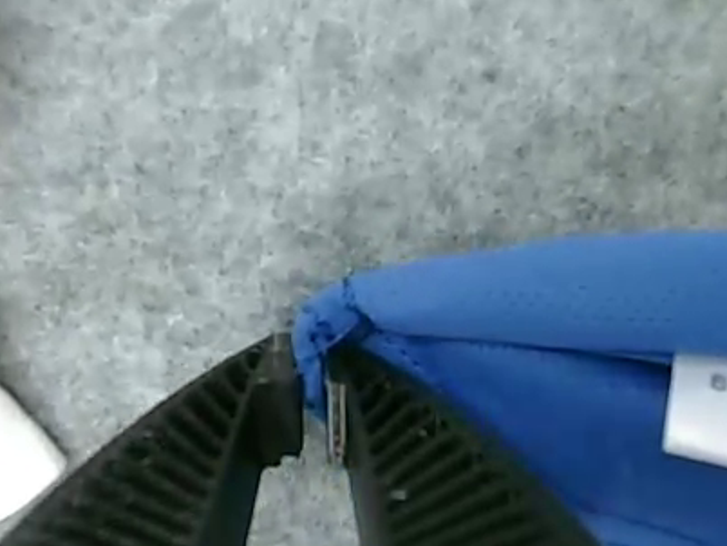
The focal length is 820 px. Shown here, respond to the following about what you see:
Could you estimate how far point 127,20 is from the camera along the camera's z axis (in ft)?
0.373

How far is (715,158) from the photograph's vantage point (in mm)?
119

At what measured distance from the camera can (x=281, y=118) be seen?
4.61 inches

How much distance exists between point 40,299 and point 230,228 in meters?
0.031

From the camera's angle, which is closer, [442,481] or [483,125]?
[442,481]

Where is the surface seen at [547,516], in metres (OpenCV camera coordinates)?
(0.019, 0.025, 0.090)

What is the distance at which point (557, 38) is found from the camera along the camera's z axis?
11.5 cm

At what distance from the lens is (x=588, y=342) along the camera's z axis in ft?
0.372

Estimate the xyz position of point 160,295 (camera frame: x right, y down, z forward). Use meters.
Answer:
(-0.031, 0.003, 0.124)

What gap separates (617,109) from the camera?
0.118 meters

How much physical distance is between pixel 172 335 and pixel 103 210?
0.070ft

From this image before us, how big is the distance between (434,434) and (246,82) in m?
0.055

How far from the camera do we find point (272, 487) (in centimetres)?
13.1

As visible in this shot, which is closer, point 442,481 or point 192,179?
point 442,481

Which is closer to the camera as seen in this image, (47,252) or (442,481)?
(442,481)

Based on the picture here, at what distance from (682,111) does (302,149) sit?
5.4 centimetres

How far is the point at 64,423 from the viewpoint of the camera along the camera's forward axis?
0.129 meters

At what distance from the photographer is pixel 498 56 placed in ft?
0.378

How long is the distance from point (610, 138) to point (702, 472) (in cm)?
4.9

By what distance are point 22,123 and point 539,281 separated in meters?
0.077

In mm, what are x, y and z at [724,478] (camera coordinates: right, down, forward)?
(50, 29, 120)
